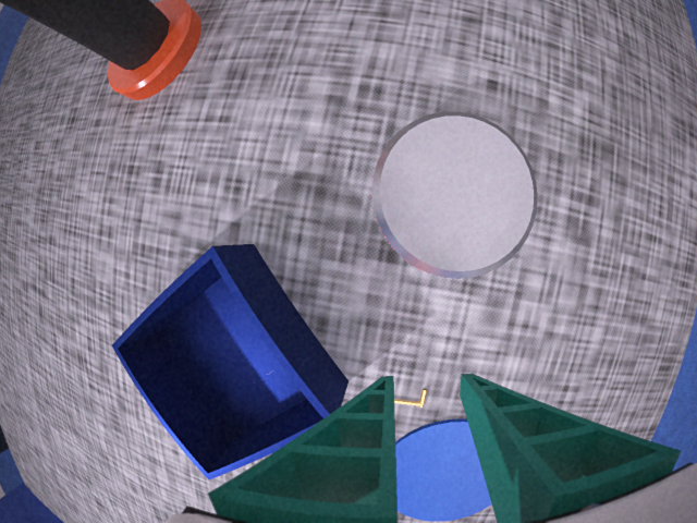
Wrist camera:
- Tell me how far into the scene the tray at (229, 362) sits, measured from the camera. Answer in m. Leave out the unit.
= 0.202
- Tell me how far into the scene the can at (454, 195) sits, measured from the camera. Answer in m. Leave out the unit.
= 0.144
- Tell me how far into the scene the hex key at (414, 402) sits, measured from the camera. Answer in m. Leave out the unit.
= 0.187
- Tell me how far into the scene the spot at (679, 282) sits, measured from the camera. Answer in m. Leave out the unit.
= 0.155
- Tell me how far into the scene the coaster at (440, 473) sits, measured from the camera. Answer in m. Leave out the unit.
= 0.187
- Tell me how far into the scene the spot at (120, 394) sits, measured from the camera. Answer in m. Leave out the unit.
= 0.227
